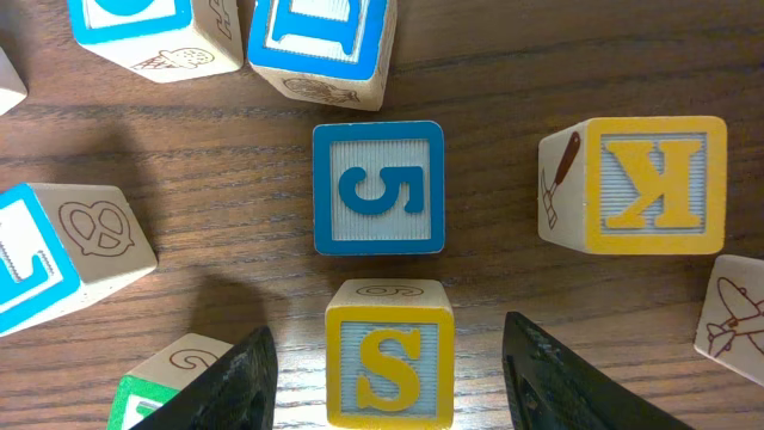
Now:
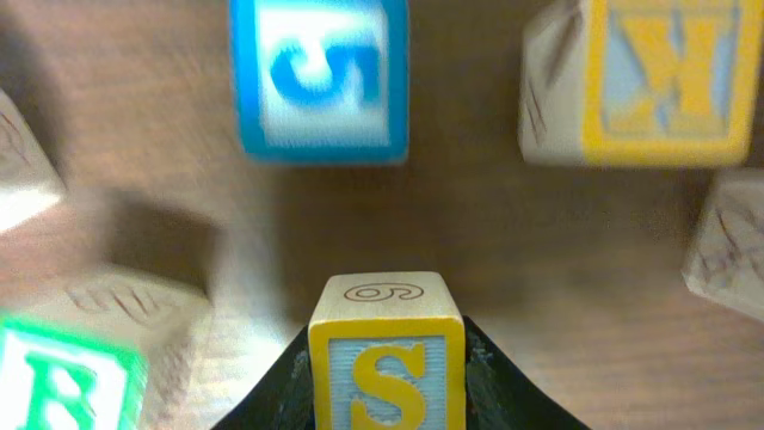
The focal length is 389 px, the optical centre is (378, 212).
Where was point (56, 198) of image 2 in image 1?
[149, 269]
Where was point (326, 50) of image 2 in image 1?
[380, 171]
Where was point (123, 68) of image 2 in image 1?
[208, 165]
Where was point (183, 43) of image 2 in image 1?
[256, 145]
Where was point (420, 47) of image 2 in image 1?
[449, 145]
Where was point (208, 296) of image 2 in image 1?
hidden
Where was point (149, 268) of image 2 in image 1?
[221, 328]
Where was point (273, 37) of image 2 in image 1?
[341, 163]
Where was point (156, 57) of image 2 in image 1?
[235, 156]
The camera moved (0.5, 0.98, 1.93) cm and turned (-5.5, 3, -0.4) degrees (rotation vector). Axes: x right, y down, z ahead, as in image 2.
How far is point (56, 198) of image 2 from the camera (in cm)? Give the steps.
Same point in image 1: (149, 269)
Lens distortion: small
Without the rotation = (149, 269) rotated by (5.5, -3, 0.4) degrees = (123, 231)
Disparity in x = 123 − 56 = 67 px
Pixels from centre = 123 − 378 = -255 px
Depth = (focal length × move right − pixels from centre × move ahead) / disparity = (389 × 0.5 − (-255) × 1.93) / 67 = (194.5 − (-492.15)) / 67 = 686.65 / 67 = 10.2 cm
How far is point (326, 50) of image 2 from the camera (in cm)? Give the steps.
Same point in image 1: (380, 171)
Lens distortion: small
Without the rotation = (380, 171) rotated by (5.5, -3, 0.4) degrees = (360, 133)
Disparity in y = 133 − 50 = 83 px
Pixels from centre = 133 − 212 = -79 px
Depth = (focal length × move down − pixels from centre × move ahead) / disparity = (389 × 0.98 − (-79) × 1.93) / 83 = (381.22 − (-152.47)) / 83 = 533.69 / 83 = 6.4 cm
